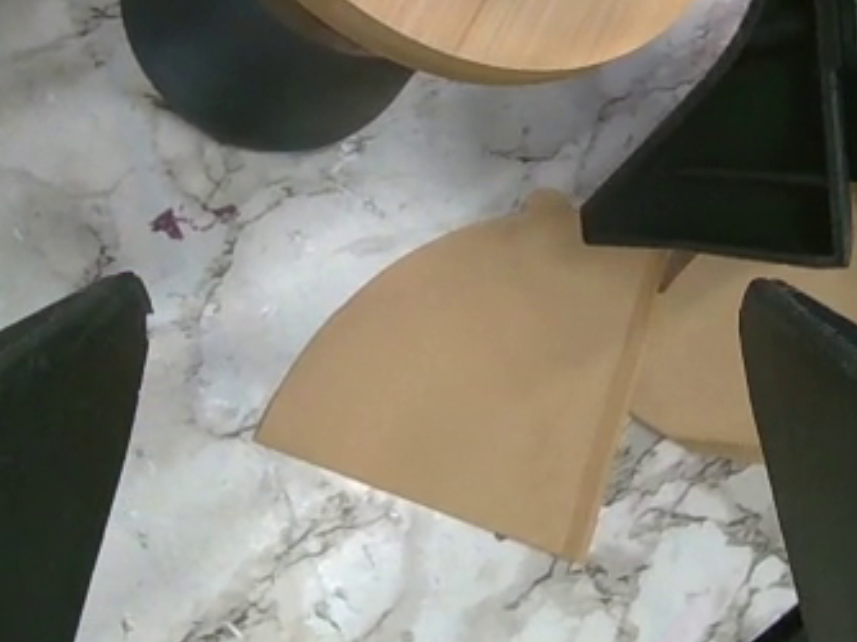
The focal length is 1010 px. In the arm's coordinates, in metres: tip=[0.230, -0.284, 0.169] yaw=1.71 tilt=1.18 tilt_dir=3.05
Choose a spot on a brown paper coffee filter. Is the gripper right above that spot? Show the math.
Brown paper coffee filter: pixel (465, 386)
Going straight down, the gripper lands at: (189, 360)
Gap right in the image: about 0.088 m
Gap up in the image: about -0.005 m
Image right, in the arm's axes = (cos(yaw), sin(yaw)) = (cos(1.71), sin(1.71)) = (-0.139, 0.990)
Image up, in the arm's axes = (-sin(yaw), cos(yaw)) = (-0.990, -0.139)
Move = gap right * image right + gap up * image up = 0.088 * (-0.139, 0.990) + (-0.005) * (-0.990, -0.139) = (-0.007, 0.088) m
Target = tip + move = (0.230, -0.284) + (-0.007, 0.088) = (0.223, -0.196) m
Distance to move = sqrt((-0.007)^2 + 0.088^2) = 0.088 m
Lined up (within 0.02 m)? 0.088 >= 0.02, so no
